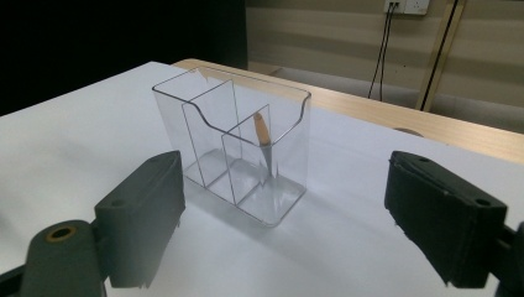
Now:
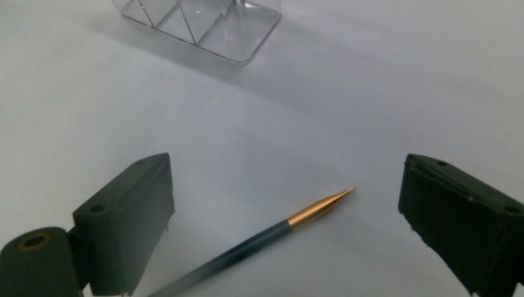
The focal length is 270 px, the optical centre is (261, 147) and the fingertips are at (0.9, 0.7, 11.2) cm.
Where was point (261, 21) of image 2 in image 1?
[290, 192]
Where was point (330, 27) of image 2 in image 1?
[345, 203]
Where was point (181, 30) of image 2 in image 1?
[225, 191]
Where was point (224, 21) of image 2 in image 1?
[261, 188]
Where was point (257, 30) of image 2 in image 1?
[286, 198]
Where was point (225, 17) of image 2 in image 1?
[262, 185]
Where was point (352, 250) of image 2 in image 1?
out of view
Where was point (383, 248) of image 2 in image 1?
out of view
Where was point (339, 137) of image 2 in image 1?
out of view
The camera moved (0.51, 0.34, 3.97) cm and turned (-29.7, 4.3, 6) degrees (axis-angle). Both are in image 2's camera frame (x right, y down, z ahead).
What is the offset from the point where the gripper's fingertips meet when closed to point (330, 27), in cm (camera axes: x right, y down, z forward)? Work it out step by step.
Match in image 1: (345, 203)
Lens distortion: small
Corrected for the turn = (345, 203) rotated by (29.7, -4.3, -6) degrees = (323, 51)
Shift in y = 51 - 27 = 24 px
Pixels from centre = 51 - 147 = -96 px
Depth = (focal length * move down - pixels from centre * move ahead) / shift = (270 * 0.34 - (-96) * 3.97) / 24 = (91.8 - (-381.12)) / 24 = 472.92 / 24 = 19.7 cm
Right of the camera = (x - centre x) * depth / focal length = (330 - 261) * 19.7 / 270 = 5.0 cm
Down from the camera = (y - centre y) * depth / focal length = (27 - 147) * 19.7 / 270 = -8.8 cm
Offset = (right, down, depth) - fingertips = (5.0, -8.8, 19.7) - (0.9, 0.7, 11.2) = (4.1, -9.5, 8.5) cm
Between the fingers? no
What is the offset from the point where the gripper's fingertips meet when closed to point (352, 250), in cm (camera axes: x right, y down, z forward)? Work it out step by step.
Match in image 1: out of view, so can't triangulate
Depth: about 13.6 cm
Right of the camera = (x - centre x) * depth / focal length = (352 - 261) * 13.6 / 270 = 4.6 cm
Down from the camera = (y - centre y) * depth / focal length = (250 - 147) * 13.6 / 270 = 5.2 cm
Offset = (right, down, depth) - fingertips = (4.6, 5.2, 13.6) - (0.9, 0.7, 11.2) = (3.7, 4.5, 2.4) cm
Between the fingers? no
